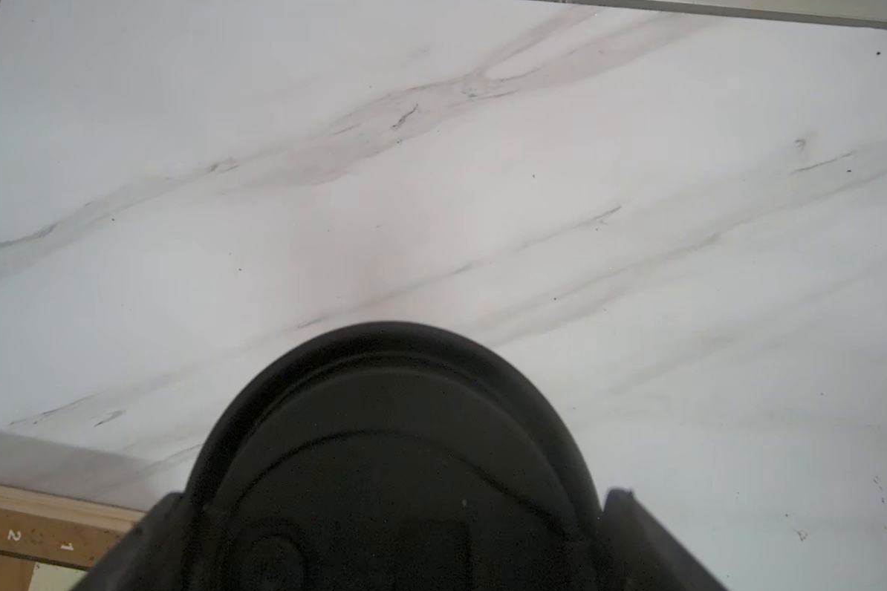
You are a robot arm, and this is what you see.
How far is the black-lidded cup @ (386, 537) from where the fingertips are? 0.7 centimeters
